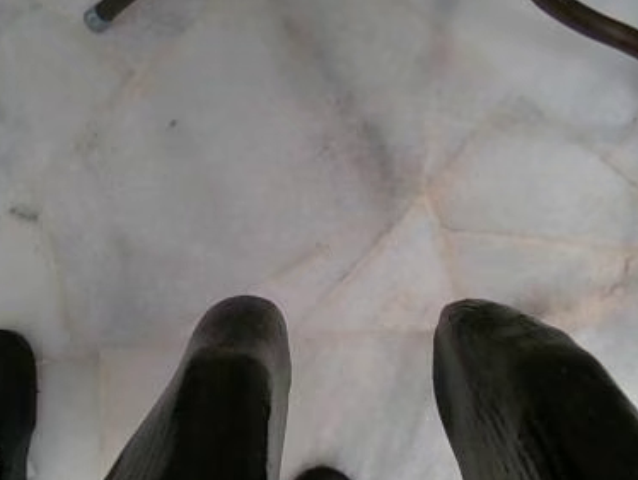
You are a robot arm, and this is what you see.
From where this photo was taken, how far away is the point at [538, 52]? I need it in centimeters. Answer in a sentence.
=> The distance between the lens and the point at [538, 52] is 75.5 centimeters.
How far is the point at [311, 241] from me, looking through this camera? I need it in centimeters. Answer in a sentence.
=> The camera is separated from the point at [311, 241] by 70.4 centimeters.
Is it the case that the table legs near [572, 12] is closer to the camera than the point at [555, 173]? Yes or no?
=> yes
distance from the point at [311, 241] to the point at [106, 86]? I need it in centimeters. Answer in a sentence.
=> A straight line from the point at [311, 241] to the point at [106, 86] would be 28.5 centimeters long.
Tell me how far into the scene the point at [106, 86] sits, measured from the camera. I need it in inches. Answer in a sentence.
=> The estimated depth of the point at [106, 86] from the camera is 29.4 inches.
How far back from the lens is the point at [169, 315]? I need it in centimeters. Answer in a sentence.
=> From the viewpoint of this photo, the point at [169, 315] is 68.6 centimeters away.
